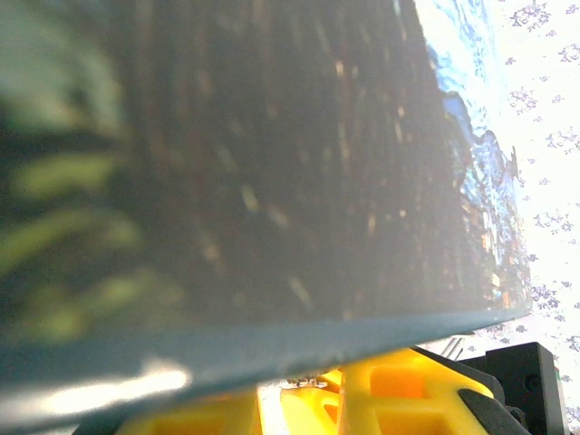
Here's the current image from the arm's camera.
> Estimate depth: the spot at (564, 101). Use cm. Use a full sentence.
The picture puts the spot at (564, 101) at a depth of 49.2 centimeters.
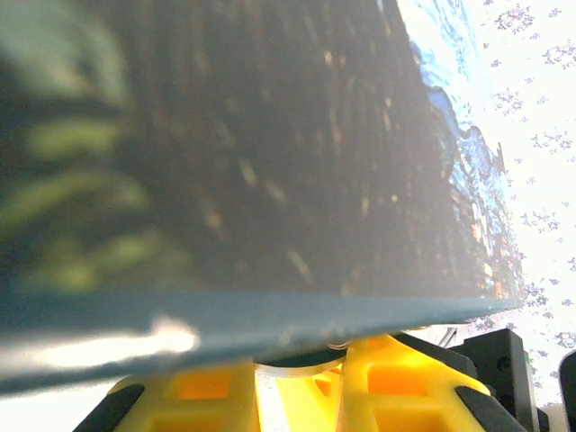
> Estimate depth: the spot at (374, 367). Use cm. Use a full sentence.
The picture puts the spot at (374, 367) at a depth of 7.0 centimeters.
